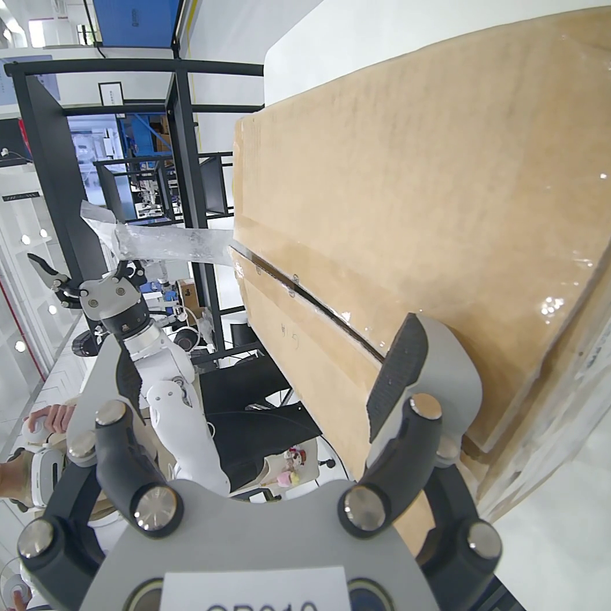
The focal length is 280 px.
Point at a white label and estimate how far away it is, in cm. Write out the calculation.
Position in the image: (298, 588)
Edge pixels: (162, 588), (346, 588)
Size in pixels = 346 − 162 = 184 px
Physical size ≈ 3.1 cm
Depth = focal length × physical size / size in pixels = 280 × 3.1 / 184 = 4.7 cm
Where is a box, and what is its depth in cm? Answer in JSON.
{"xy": [494, 206], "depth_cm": 7.4}
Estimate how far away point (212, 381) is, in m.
0.917
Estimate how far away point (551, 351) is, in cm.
7.0
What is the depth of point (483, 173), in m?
0.075
